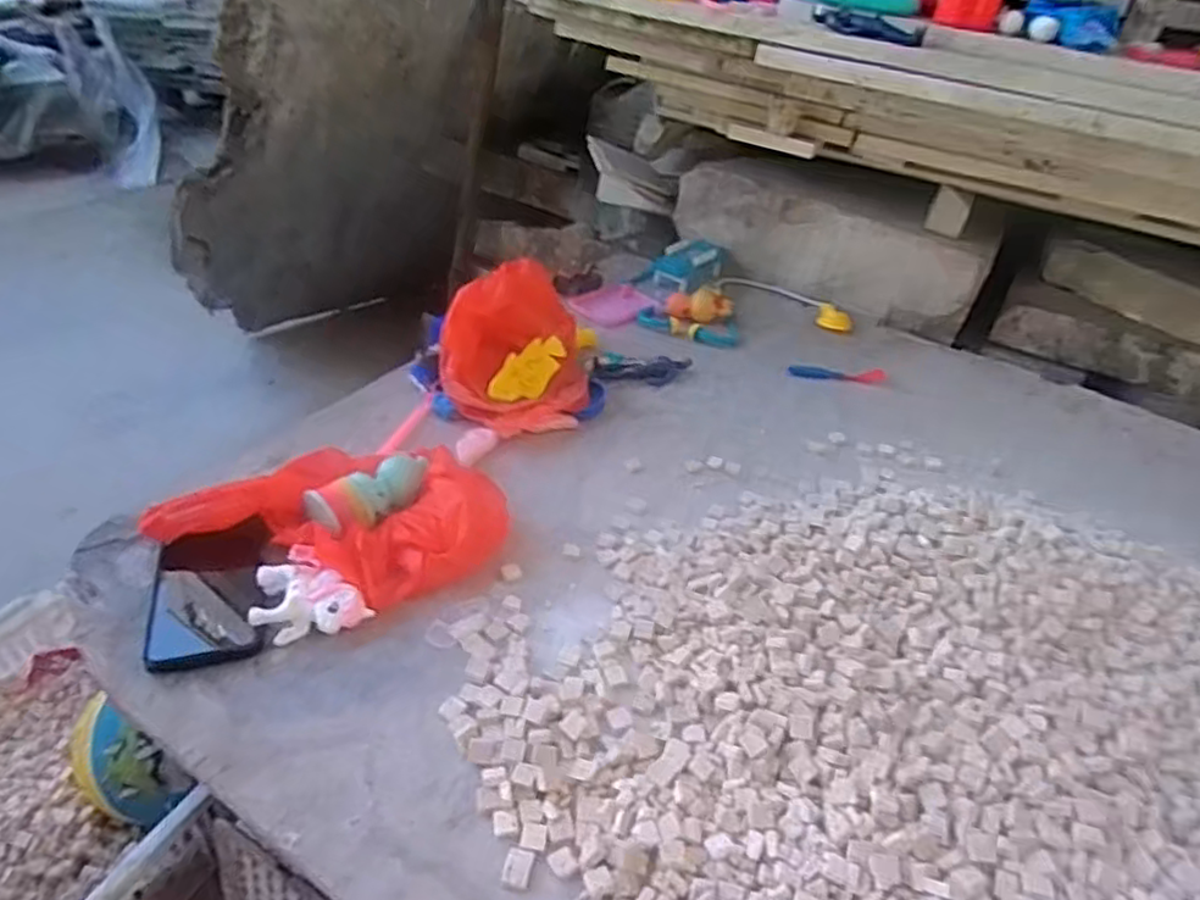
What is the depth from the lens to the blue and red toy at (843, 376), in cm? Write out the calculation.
Opposite edges: (788, 372), (886, 377)
True size parallel to the image plane ≈ 12.5 cm
Size in pixels = √((886 - 788)² + (377 - 372)²) = 98 px
Focal length ≈ 780 px
Distance = focal length · true size / size in pixels = 780 · 12.5 / 98 = 99.5 cm
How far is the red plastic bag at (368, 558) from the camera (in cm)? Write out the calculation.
Opposite edges: (139, 532), (510, 524)
True size parallel to the image plane ≈ 32.4 cm
Size in pixels = √((510 - 139)² + (532 - 524)²) = 371 px
Distance = focal length · true size / size in pixels = 780 · 32.4 / 371 = 68.1 cm
